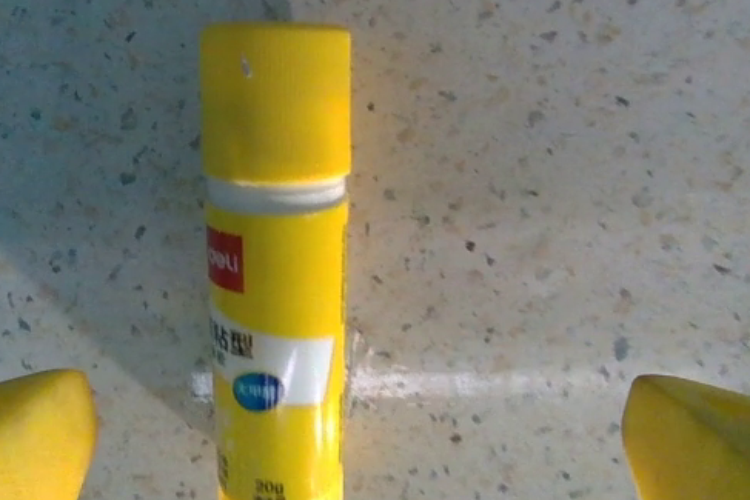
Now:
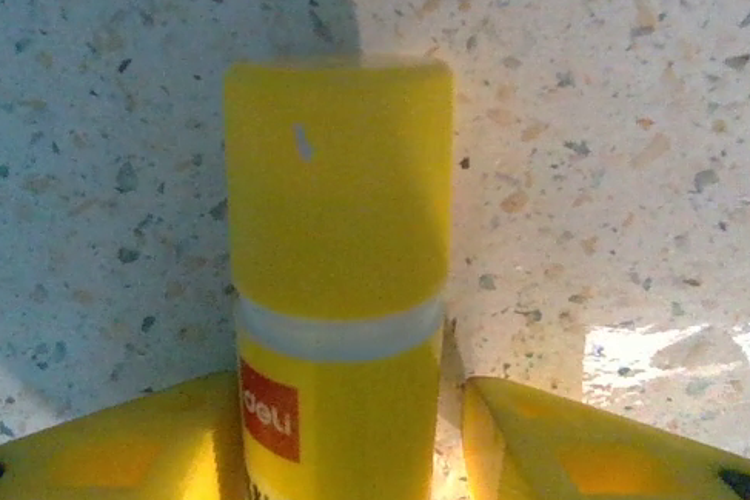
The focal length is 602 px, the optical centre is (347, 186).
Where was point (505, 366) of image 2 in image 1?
[406, 260]
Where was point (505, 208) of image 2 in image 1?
[400, 139]
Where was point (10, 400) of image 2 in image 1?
[29, 299]
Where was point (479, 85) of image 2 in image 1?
[378, 51]
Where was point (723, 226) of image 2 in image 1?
[550, 151]
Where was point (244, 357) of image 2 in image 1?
[215, 226]
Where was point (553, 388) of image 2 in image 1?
[441, 277]
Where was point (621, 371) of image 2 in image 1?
[488, 261]
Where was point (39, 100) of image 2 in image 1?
[66, 61]
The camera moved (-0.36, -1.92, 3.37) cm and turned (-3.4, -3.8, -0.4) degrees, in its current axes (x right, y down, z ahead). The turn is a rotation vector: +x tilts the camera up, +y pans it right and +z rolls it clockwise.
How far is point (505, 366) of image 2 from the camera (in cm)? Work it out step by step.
In image 1: (406, 260)
Lens distortion: small
Without the rotation = (406, 260) rotated by (3.4, 3.8, 0.4) degrees = (446, 225)
Parallax in y = 225 - 366 = -141 px
Pixels from centre = 225 - 186 = 39 px
Depth = (focal length * move down - pixels from centre * move ahead) / parallax = (602 * (-1.92) - 39 * 3.37) / (-141) = (-1155.84 - 131.43) / (-141) = -1287.27 / (-141) = 9.1 cm
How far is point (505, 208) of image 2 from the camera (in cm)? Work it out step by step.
In image 1: (400, 139)
Lens distortion: small
Without the rotation = (400, 139) rotated by (3.4, 3.8, 0.4) degrees = (441, 103)
Parallax in y = 103 - 208 = -105 px
Pixels from centre = 103 - 186 = -83 px
Depth = (focal length * move down - pixels from centre * move ahead) / parallax = (602 * (-1.92) - (-83) * 3.37) / (-105) = (-1155.84 - (-279.71)) / (-105) = -876.13 / (-105) = 8.3 cm
